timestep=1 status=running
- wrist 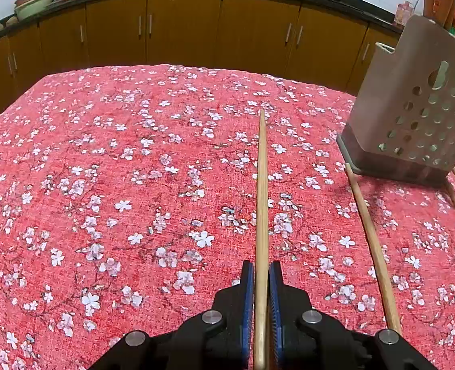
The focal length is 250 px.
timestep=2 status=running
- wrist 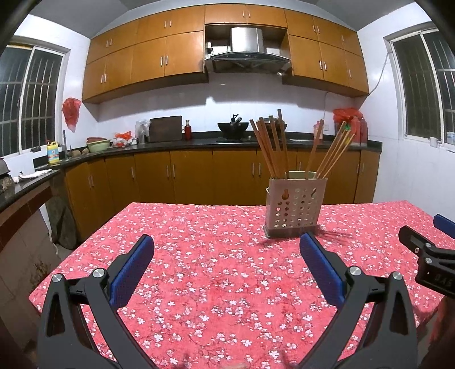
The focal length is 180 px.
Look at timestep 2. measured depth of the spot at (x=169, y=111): 1.897 m
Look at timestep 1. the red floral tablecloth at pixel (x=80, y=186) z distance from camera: 0.157 m
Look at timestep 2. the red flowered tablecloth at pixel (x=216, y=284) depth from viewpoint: 0.255 m
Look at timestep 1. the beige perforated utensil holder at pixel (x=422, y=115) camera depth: 0.143 m
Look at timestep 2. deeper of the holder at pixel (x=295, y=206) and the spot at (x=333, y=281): The holder at pixel (x=295, y=206)
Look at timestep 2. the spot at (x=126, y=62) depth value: 1.361 m
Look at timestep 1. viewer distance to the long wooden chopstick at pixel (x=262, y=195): 0.158 m
